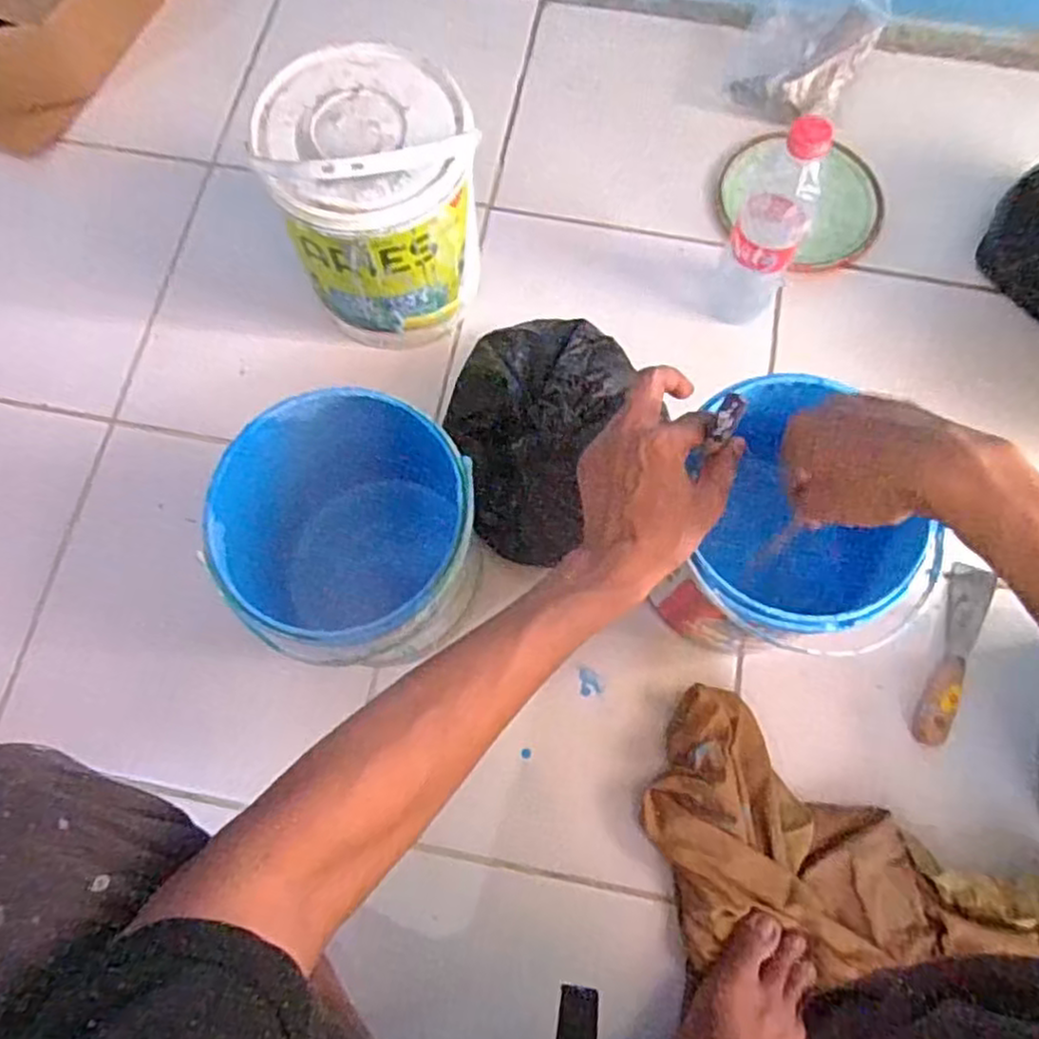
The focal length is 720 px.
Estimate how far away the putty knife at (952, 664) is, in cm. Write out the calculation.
Edge pixels: (976, 567), (920, 744)
Physical size across the line of sight ≈ 16.0 cm
Size in the image = √((976 − 920)² + (744 − 567)²) = 186 px
Distance from the camera = focal length × physical size / size in the image = 720 × 16.0 / 186 = 61.9 cm
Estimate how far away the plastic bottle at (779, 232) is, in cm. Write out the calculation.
Edge pixels: (800, 116), (746, 323)
Physical size across the line of sight ≈ 18.8 cm
Size in the image = √((800 − 746)² + (323 − 116)²) = 214 px
Distance from the camera = focal length × physical size / size in the image = 720 × 18.8 / 214 = 63.3 cm
